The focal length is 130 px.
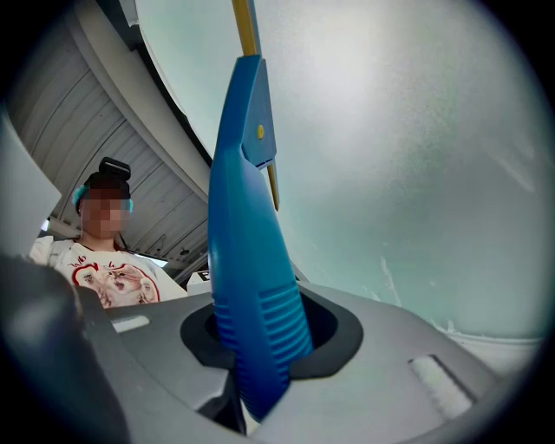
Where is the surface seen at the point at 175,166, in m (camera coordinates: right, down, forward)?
(-1.238, -0.615, 1.341)

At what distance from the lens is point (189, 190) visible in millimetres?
1896

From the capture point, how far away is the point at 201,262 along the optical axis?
295.0 centimetres

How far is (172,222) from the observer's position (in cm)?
203.8

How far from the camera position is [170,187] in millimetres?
1627

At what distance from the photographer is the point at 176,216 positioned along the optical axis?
80.03 inches

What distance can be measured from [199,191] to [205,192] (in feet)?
0.331

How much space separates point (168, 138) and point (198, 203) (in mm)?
1352

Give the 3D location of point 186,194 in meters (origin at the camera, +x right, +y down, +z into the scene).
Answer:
(-1.467, -0.357, 1.899)

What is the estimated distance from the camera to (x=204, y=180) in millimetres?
1705

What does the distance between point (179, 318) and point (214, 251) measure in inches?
1.68

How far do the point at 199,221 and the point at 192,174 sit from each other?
4.284ft

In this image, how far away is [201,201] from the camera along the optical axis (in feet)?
7.318

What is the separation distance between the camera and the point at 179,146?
1165mm

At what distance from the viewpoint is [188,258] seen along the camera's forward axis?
3121 mm

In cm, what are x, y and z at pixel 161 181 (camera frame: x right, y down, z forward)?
(-158.9, -48.6, 146.3)

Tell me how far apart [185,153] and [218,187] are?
1.734 meters
